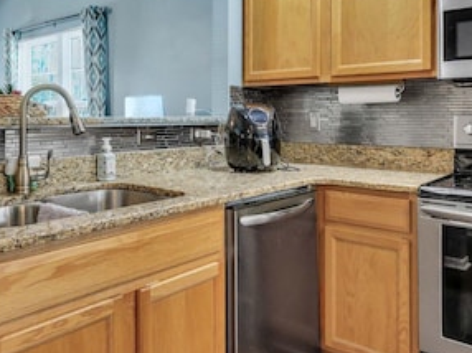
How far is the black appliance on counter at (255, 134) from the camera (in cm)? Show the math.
Edges: (253, 103), (253, 171)
Real span ≈ 33.5 cm
Span in pixels = 171 - 103 = 68 px
Focal length ≈ 460 px
Distance = focal length × real span / span in pixels = 460 × 33.5 / 68 = 226.6 cm
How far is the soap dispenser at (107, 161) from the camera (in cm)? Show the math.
Edges: (106, 136), (106, 181)
Real span ≈ 18.8 cm
Span in pixels = 181 - 136 = 45 px
Distance = focal length × real span / span in pixels = 460 × 18.8 / 45 = 192.2 cm
